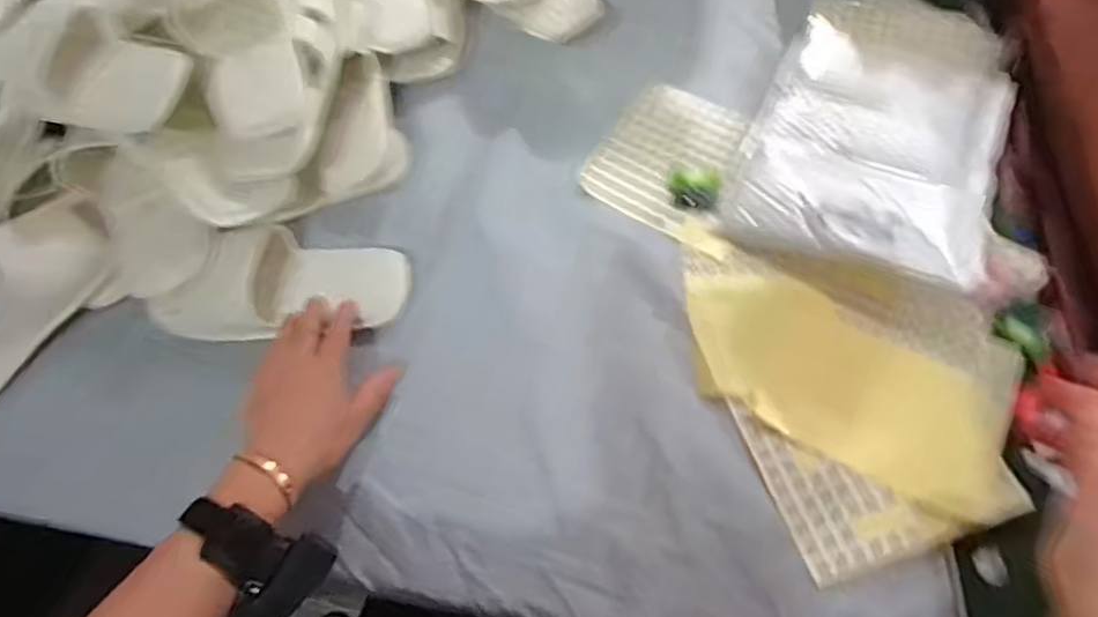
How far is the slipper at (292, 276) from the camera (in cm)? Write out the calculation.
Opposite edges: (144, 302), (412, 276)
Actual span parallel to the image plane ≈ 23.8 cm
Span in pixels = √((412 − 144)² + (302 − 276)²) = 269 px
Focal length ≈ 700 px
Distance from the camera = focal length × actual span ÷ span in pixels = 700 × 23.8 ÷ 269 = 61.9 cm
